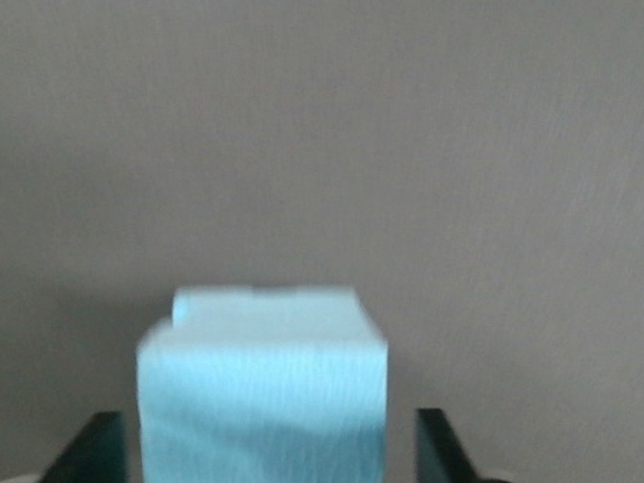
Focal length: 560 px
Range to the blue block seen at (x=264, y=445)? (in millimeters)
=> I'd estimate 137 millimeters.
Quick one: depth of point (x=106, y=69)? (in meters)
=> Approximately 0.177 meters.
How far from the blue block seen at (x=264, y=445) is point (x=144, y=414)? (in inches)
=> I get 1.2 inches.
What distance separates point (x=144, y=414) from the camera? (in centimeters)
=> About 13.3 centimeters.
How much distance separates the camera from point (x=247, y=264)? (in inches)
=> About 7.5 inches.
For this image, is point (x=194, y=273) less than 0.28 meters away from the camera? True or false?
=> true
